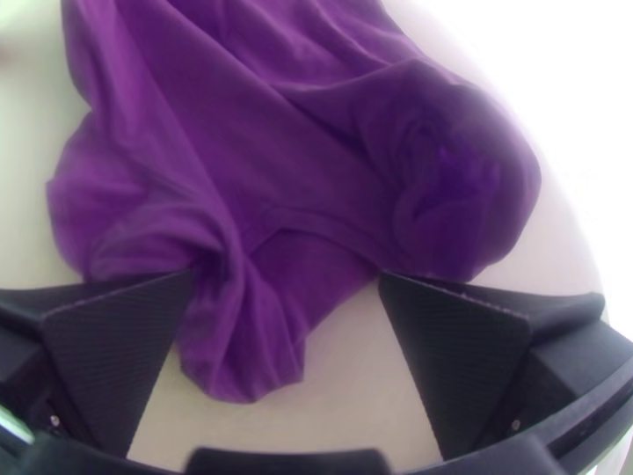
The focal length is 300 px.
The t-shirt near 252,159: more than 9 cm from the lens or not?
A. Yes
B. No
A
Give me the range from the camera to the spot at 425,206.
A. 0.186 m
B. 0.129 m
A
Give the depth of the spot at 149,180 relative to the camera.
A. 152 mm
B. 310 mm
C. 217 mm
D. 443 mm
A
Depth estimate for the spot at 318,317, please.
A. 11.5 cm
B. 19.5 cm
B
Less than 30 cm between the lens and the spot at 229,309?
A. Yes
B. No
A
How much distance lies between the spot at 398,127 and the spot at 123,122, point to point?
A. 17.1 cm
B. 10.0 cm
A
